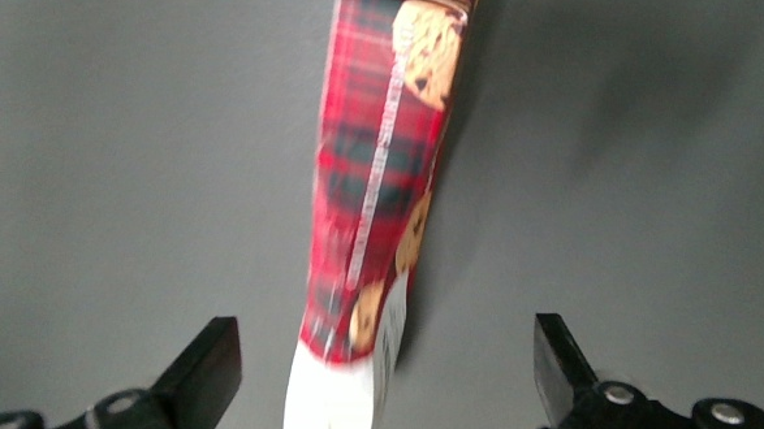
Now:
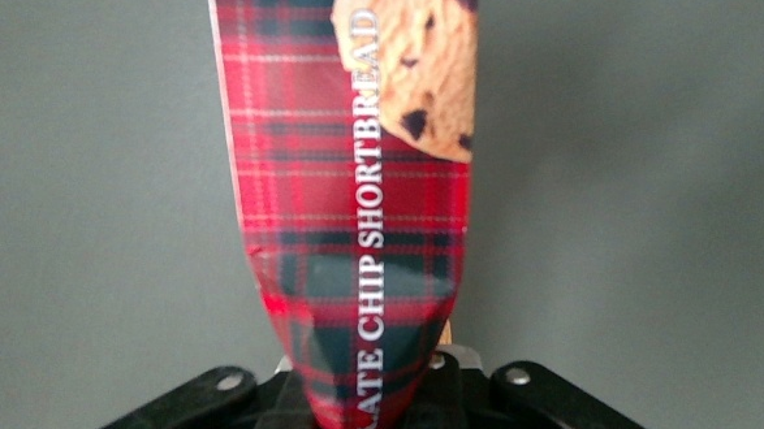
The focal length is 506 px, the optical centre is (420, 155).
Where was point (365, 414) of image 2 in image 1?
moved
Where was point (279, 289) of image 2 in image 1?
[334, 151]
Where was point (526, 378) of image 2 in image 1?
on the gripper
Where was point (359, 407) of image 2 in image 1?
moved
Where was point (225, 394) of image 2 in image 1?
on the gripper
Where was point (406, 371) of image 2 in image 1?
on the gripper
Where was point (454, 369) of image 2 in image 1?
on the gripper
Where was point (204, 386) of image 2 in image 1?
on the gripper
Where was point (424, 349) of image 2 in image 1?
on the gripper
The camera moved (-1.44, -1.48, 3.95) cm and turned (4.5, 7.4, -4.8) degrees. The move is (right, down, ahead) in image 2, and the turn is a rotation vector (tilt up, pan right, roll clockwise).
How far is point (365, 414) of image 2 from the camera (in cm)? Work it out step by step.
In image 1: it moved, so can't triangulate
Depth ≈ 8.2 cm
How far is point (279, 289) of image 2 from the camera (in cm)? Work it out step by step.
In image 1: (334, 151)
Lens distortion: small
Corrected for the turn = (334, 151) rotated by (-4.5, -7.4, 4.8) degrees = (264, 181)
Shift in y = 181 - 289 = -108 px
Pixels from centre = 181 - 155 = 26 px
Depth = (focal length · move down - pixels from centre · move ahead) / shift = (506 · (-1.48) - 26 · 3.95) / (-108) = (-748.88 - 102.7) / (-108) = -851.58 / (-108) = 7.9 cm
